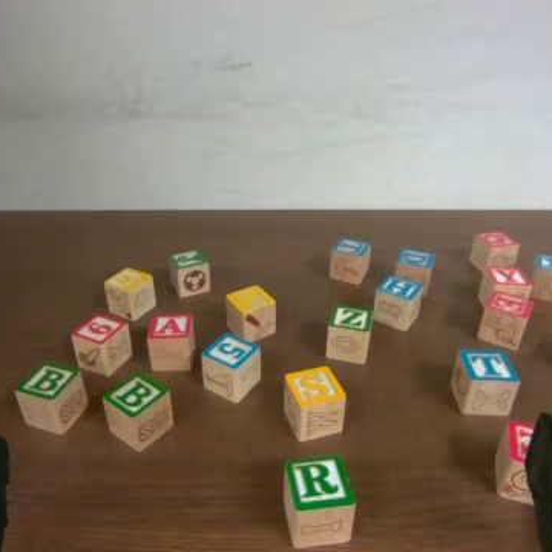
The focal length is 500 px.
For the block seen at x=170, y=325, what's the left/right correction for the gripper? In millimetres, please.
59 millimeters to the left
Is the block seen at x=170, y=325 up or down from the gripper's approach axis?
down
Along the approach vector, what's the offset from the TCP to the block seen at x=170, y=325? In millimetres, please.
239 millimeters
